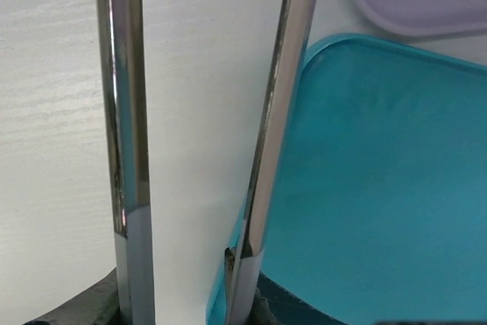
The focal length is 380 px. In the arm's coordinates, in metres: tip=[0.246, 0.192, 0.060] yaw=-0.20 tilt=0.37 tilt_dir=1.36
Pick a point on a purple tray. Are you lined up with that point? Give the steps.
Purple tray: pixel (414, 17)
Going straight down, the gripper lands at: (186, 192)
Offset right in the picture ≈ 0.091 m
Offset up in the picture ≈ 0.082 m
Picture right, in the arm's axes = (cos(yaw), sin(yaw)) = (cos(-0.20), sin(-0.20)) = (0.980, -0.199)
Picture up, in the arm's axes = (-sin(yaw), cos(yaw)) = (0.199, 0.980)
Move = offset right * picture right + offset up * picture up = 0.091 * (0.980, -0.199) + 0.082 * (0.199, 0.980) = (0.105, 0.062) m
Goal = tip + move = (0.246, 0.192) + (0.105, 0.062) = (0.351, 0.254) m
Length of the move = sqrt(0.105^2 + 0.062^2) = 0.122 m
Lined up (within 0.02 m)? 0.122 >= 0.02, so no
